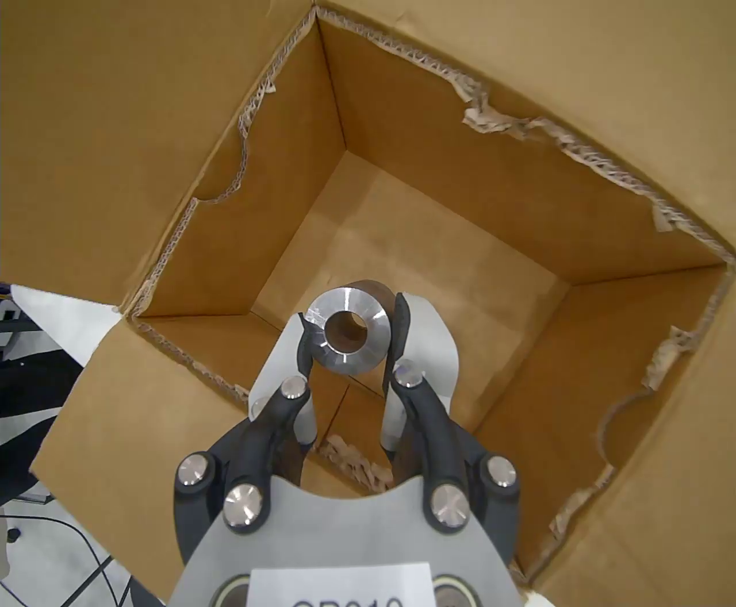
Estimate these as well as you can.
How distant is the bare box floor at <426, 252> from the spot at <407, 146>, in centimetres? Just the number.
11.3
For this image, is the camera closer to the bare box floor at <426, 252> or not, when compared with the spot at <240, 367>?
No.
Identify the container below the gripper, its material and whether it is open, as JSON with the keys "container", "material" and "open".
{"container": "box", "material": "cardboard", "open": true}
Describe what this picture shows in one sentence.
A two-fingered robotic gripper holds a metal ring-shaped cylinder above an open cardboard box with torn edges.
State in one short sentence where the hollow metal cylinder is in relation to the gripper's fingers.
The hollow metal cylinder is between the gripper's two fingers.
